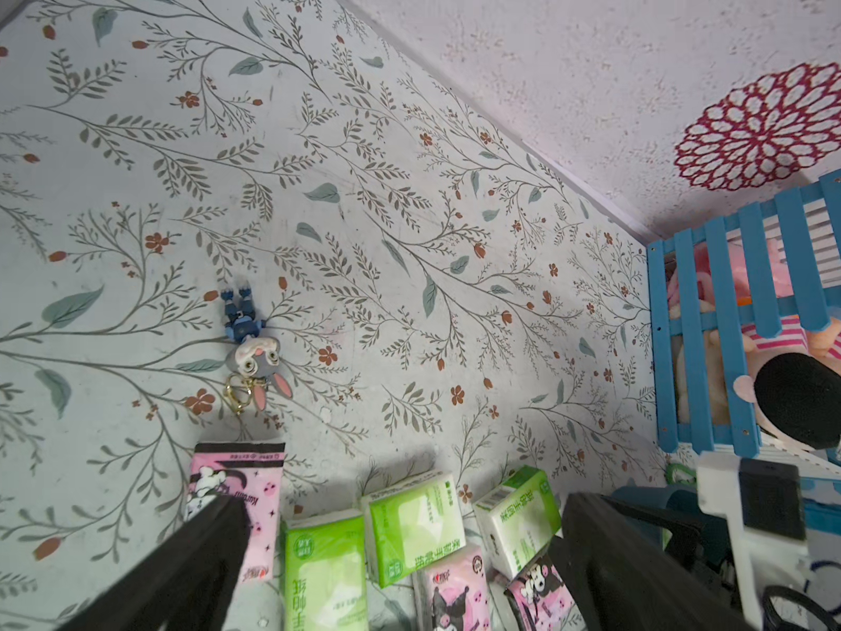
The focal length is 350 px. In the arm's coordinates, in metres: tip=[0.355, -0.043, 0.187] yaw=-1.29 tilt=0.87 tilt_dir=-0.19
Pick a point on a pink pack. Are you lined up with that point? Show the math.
Pink pack: pixel (237, 469)
Going straight down, the gripper lands at: (290, 457)
Offset right in the picture ≈ -0.035 m
Offset up in the picture ≈ -0.003 m
Picture right, in the arm's axes = (cos(yaw), sin(yaw)) = (cos(-1.29), sin(-1.29)) = (0.277, -0.961)
Picture up, in the arm's axes = (-sin(yaw), cos(yaw)) = (0.961, 0.277)
Move = offset right × picture right + offset up × picture up = -0.035 × (0.277, -0.961) + (-0.003) × (0.961, 0.277) = (-0.013, 0.033) m
New position = tip + move = (0.355, -0.043) + (-0.013, 0.033) = (0.342, -0.010) m
Distance to move = √((-0.013)² + 0.033²) = 0.035 m
Lined up (within 0.02 m)? 0.035 ≥ 0.02, so no
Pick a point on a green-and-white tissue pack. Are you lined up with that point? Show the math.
Green-and-white tissue pack: pixel (325, 550)
Going straight down, the gripper lands at: (290, 457)
Offset right in the picture ≈ 0.021 m
Offset up in the picture ≈ -0.052 m
Picture right, in the arm's axes = (cos(yaw), sin(yaw)) = (cos(-1.29), sin(-1.29)) = (0.277, -0.961)
Picture up, in the arm's axes = (-sin(yaw), cos(yaw)) = (0.961, 0.277)
Move = offset right × picture right + offset up × picture up = 0.021 × (0.277, -0.961) + (-0.052) × (0.961, 0.277) = (-0.044, -0.035) m
New position = tip + move = (0.355, -0.043) + (-0.044, -0.035) = (0.311, -0.078) m
Distance to move = √((-0.044)² + (-0.035)²) = 0.056 m
Lined up (within 0.02 m)? 0.056 ≥ 0.02, so no
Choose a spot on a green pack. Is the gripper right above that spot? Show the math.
Green pack: pixel (518, 516)
Going straight down, the gripper lands at: (290, 457)
Offset right in the picture ≈ 0.191 m
Offset up in the picture ≈ -0.051 m
Picture right, in the arm's axes = (cos(yaw), sin(yaw)) = (cos(-1.29), sin(-1.29)) = (0.277, -0.961)
Picture up, in the arm's axes = (-sin(yaw), cos(yaw)) = (0.961, 0.277)
Move = offset right × picture right + offset up × picture up = 0.191 × (0.277, -0.961) + (-0.051) × (0.961, 0.277) = (0.004, -0.198) m
New position = tip + move = (0.355, -0.043) + (0.004, -0.198) = (0.359, -0.241) m
Distance to move = √(0.004² + (-0.198)²) = 0.198 m
Lined up (within 0.02 m)? 0.198 ≥ 0.02, so no
